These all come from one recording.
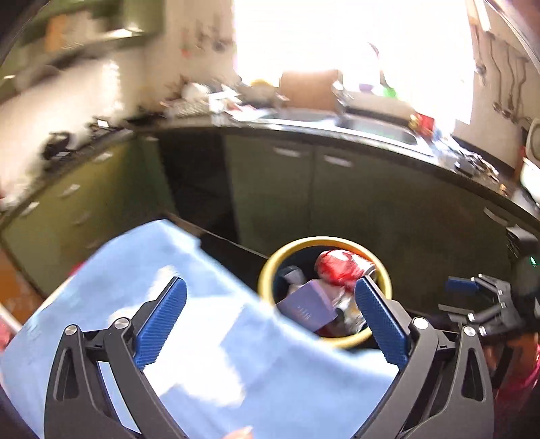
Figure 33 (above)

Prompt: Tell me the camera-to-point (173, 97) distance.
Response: Somewhere near 136 centimetres.

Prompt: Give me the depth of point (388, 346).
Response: Looks like 6 centimetres.

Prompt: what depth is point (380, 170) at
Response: Roughly 56 centimetres from the viewpoint.

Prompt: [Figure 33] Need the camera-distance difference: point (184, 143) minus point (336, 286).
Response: 60 centimetres behind.

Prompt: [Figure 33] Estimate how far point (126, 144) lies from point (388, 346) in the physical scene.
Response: That's roughly 161 centimetres.

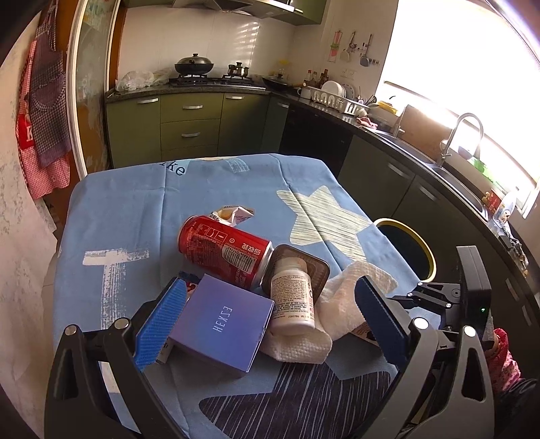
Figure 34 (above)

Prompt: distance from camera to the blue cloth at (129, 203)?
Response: The blue cloth at (129, 203) sits about 32 centimetres away.

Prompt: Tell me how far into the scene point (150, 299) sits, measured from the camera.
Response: Somewhere near 21 centimetres.

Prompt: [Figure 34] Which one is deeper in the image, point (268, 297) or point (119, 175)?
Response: I'd go with point (119, 175).

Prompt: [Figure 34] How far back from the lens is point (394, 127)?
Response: 110 centimetres or so.

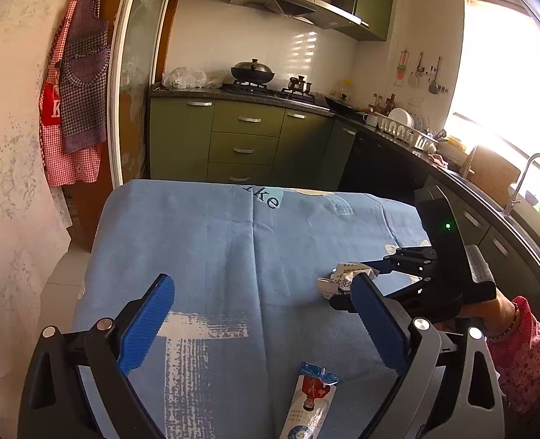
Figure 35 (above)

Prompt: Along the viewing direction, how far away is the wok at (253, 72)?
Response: That's 129 centimetres.

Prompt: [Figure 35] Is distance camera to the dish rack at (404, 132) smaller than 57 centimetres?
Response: no

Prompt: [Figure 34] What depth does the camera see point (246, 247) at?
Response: I'd say 22 centimetres.

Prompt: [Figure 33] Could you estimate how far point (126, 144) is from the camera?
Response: I'd estimate 113 centimetres.

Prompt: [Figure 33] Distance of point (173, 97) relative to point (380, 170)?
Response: roughly 164 centimetres

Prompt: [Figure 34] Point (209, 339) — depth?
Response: About 15 centimetres from the camera.

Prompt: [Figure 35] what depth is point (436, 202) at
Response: About 14 centimetres.

